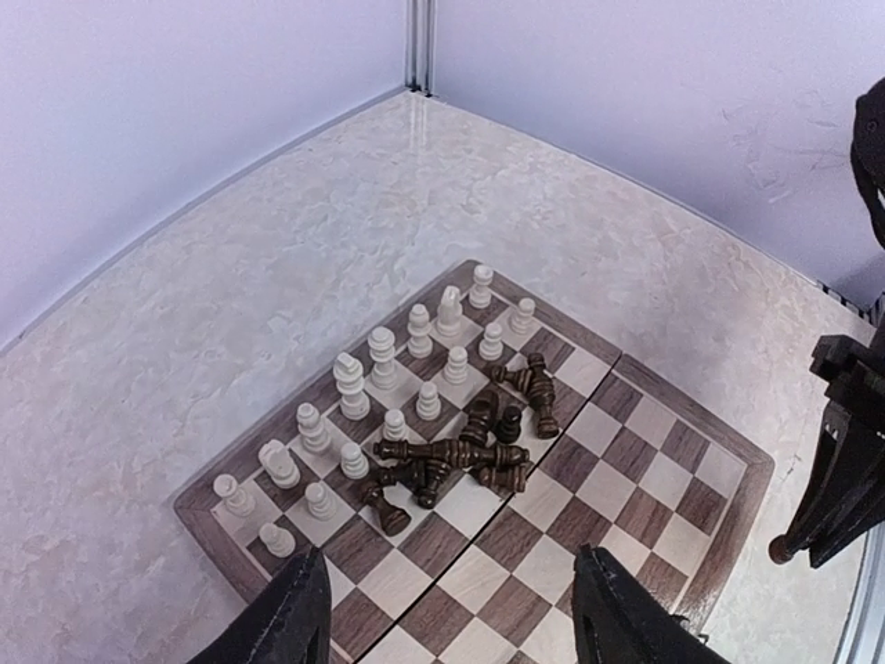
Question: Measure the sideways offset of the dark pawn located at x=508, y=429 from the jaws.
[A] left 3.7 centimetres
[B] right 3.7 centimetres
Answer: [B] right 3.7 centimetres

Question: Is the checked wooden chessboard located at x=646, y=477 to the gripper's left or to its right?
[A] right
[B] left
Answer: [A] right

Question: If the end effector travels 7 centimetres straight along where it's pointed, does it stop short of the checked wooden chessboard?
[A] No
[B] Yes
Answer: [B] Yes

